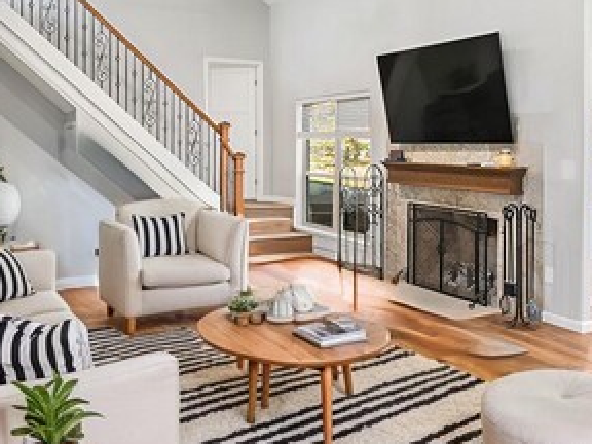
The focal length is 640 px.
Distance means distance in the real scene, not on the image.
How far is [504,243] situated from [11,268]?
3.87m

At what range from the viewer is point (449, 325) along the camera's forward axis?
17.1ft

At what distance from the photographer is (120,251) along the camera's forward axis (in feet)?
16.3

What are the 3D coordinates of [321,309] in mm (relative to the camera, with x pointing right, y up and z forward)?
(150, -486, 3774)

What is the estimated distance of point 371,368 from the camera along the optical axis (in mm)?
4159

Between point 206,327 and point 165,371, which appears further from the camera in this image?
point 206,327

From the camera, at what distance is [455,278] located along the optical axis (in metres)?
6.16

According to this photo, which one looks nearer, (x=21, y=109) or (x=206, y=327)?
(x=206, y=327)

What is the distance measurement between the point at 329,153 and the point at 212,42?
220cm

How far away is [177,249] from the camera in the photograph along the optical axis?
542 centimetres

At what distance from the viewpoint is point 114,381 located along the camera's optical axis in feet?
7.02

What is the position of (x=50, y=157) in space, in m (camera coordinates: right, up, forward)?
(-2.54, 0.69, 6.66)

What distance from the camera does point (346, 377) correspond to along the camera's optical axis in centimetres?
366

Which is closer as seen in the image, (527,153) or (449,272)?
(527,153)

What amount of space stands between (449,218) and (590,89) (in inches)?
73.6

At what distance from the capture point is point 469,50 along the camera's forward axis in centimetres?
544

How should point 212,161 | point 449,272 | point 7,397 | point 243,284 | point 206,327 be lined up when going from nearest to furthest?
point 7,397 < point 206,327 < point 243,284 < point 449,272 < point 212,161

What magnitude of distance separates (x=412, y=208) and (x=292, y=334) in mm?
3439

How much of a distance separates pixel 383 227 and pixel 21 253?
3619 millimetres

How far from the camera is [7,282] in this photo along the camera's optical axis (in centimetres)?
412

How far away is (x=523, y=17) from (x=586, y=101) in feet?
3.03

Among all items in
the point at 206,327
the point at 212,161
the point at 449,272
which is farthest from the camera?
the point at 212,161

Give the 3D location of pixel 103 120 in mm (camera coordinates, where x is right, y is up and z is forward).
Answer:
(-1856, 998, 6157)
